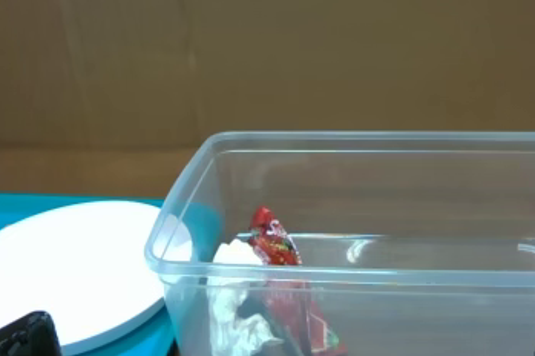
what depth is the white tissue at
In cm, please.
Roughly 28.8 cm from the viewpoint.

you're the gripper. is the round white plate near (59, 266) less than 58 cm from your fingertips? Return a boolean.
True

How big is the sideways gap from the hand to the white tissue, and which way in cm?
3.3 cm left to line up with the white tissue.

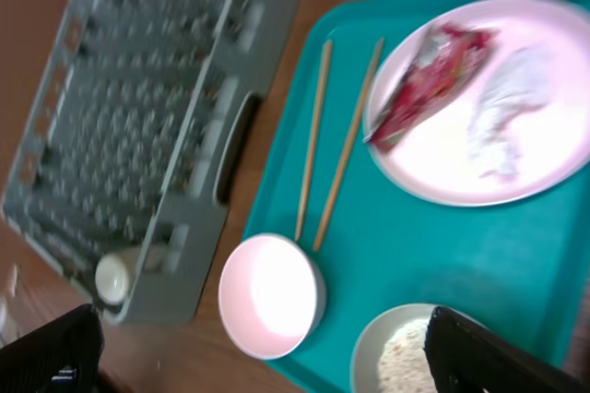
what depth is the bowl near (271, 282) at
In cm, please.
Roughly 38.3 cm from the viewpoint.

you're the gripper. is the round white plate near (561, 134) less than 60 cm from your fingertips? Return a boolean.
True

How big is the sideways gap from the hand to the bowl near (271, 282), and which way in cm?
0.8 cm right to line up with the bowl near (271, 282).

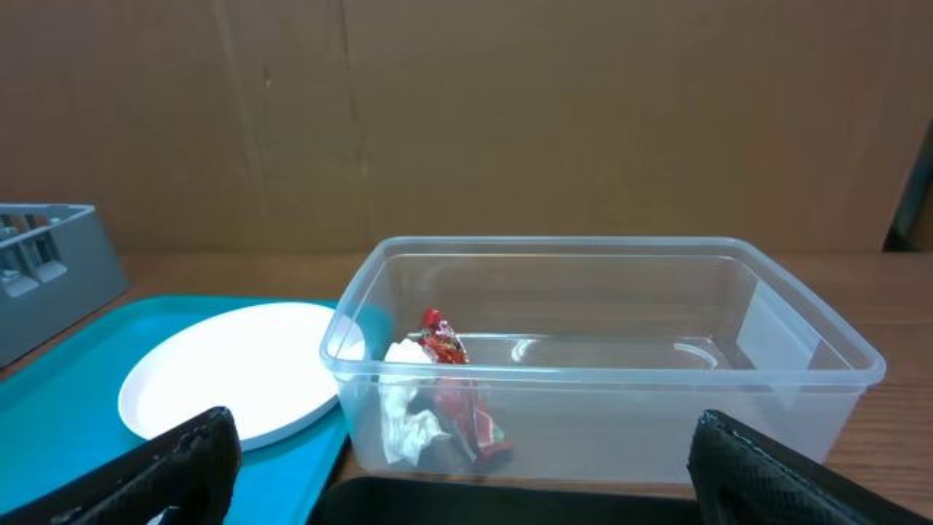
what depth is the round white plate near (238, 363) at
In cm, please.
Roughly 41.1 cm from the viewpoint.

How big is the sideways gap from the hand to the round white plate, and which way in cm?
19.7 cm left to line up with the round white plate.

